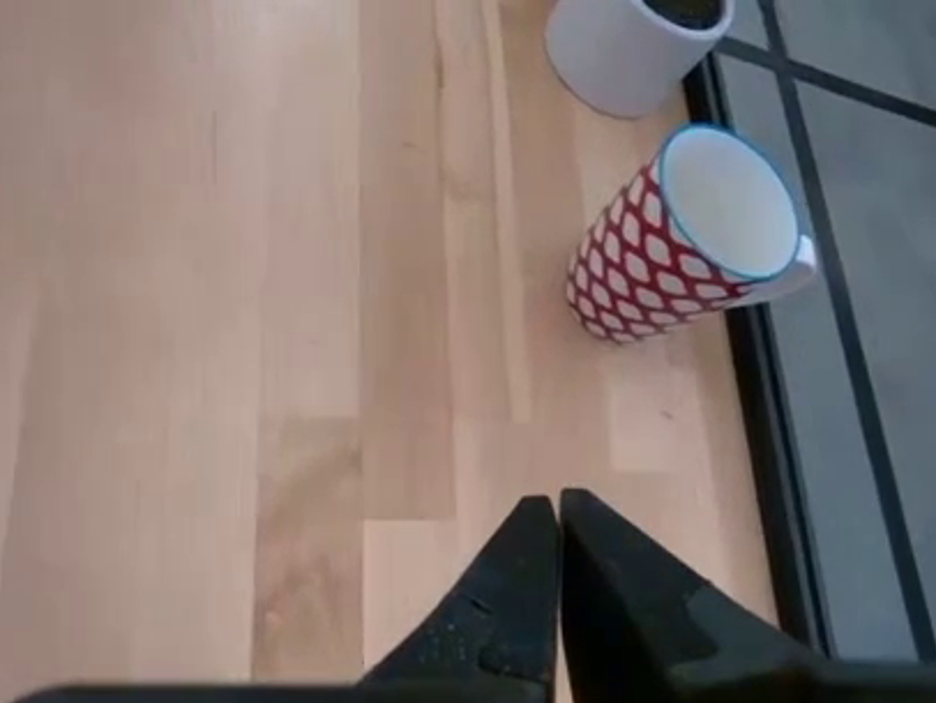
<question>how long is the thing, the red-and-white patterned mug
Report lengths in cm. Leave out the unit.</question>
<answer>11.3</answer>
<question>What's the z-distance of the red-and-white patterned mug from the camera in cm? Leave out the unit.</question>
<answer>33.3</answer>
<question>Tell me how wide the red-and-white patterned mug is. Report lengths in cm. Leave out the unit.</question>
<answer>7.7</answer>
